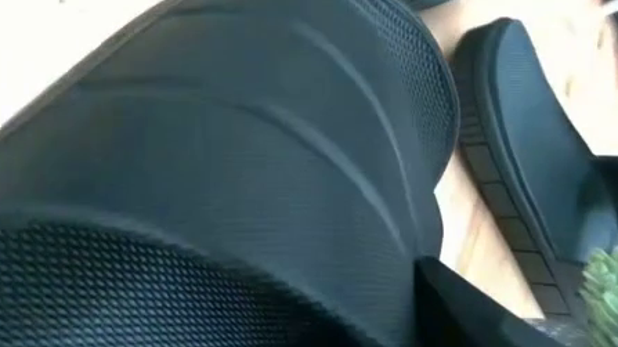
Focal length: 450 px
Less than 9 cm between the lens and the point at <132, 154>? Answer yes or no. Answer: Yes
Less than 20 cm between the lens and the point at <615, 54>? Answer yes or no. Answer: No
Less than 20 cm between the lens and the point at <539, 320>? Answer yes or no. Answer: No
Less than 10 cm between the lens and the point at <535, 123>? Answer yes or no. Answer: No
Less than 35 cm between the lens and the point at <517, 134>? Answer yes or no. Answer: Yes
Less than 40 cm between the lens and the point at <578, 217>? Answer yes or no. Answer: Yes
